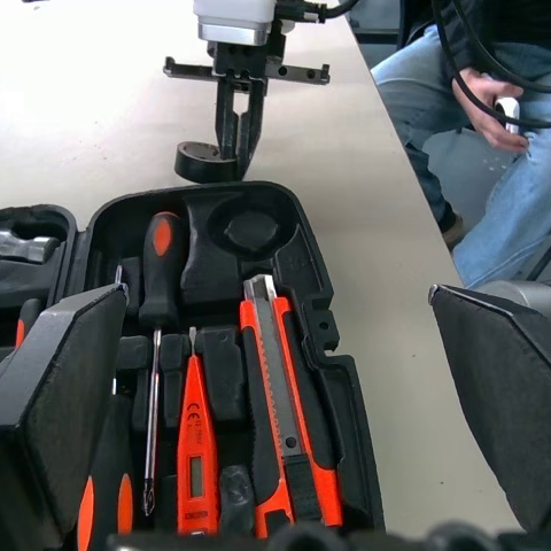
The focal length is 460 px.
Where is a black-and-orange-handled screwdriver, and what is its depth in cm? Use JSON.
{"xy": [196, 465], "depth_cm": 20.2}
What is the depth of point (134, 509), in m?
0.197
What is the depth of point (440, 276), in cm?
28.8
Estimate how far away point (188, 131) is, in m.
0.406
